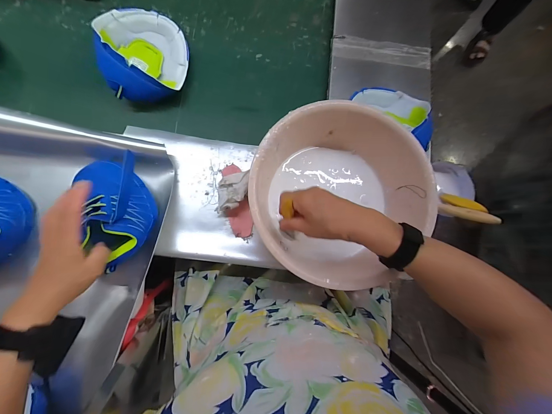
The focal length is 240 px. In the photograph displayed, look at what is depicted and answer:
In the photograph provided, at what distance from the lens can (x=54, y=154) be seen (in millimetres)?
455

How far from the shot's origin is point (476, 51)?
5.054 ft

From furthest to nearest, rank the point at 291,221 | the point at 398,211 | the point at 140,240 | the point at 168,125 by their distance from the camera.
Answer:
the point at 168,125 → the point at 398,211 → the point at 140,240 → the point at 291,221

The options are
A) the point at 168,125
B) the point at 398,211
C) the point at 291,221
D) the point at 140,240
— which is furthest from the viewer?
the point at 168,125

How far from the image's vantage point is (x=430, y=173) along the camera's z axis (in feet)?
1.349

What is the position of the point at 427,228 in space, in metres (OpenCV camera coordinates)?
(0.254, 0.036, 0.404)

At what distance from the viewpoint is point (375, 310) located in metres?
0.519

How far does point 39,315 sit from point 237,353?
0.235m

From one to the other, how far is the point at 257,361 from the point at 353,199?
361mm

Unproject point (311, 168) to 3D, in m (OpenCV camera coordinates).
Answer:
(0.076, -0.081, 0.512)

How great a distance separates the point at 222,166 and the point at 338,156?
24.9cm

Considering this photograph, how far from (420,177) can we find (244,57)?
48.4 centimetres

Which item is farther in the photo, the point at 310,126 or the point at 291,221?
the point at 310,126

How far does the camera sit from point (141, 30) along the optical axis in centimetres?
54.1

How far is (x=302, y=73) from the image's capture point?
58.9 centimetres

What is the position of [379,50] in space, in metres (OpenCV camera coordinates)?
(0.251, -0.383, 0.588)

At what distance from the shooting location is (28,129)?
0.425 metres

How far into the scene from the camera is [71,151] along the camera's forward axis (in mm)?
449

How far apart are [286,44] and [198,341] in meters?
0.689

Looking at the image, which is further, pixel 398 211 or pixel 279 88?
pixel 279 88

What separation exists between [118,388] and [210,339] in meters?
0.179

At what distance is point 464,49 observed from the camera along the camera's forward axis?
5.396 ft

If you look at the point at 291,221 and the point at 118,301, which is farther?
the point at 118,301
